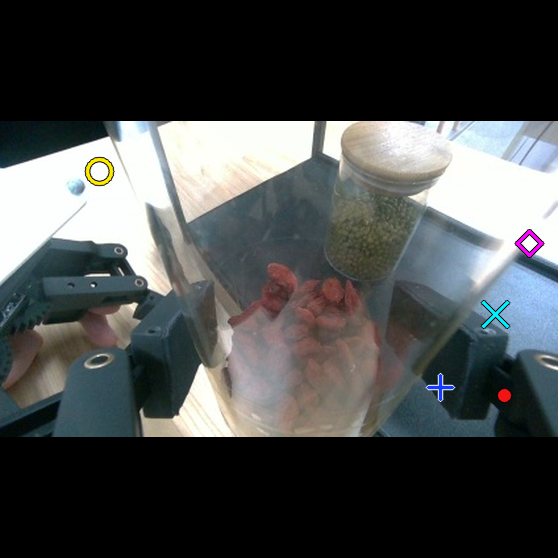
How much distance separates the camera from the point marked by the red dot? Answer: 6.5 cm
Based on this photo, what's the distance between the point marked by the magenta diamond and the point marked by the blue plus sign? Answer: 26.2 cm
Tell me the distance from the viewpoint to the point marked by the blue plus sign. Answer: 7.8 cm
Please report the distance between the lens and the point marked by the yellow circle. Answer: 33.3 cm
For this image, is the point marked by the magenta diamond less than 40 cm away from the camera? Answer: yes
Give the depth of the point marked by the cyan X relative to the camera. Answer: 19.4 cm
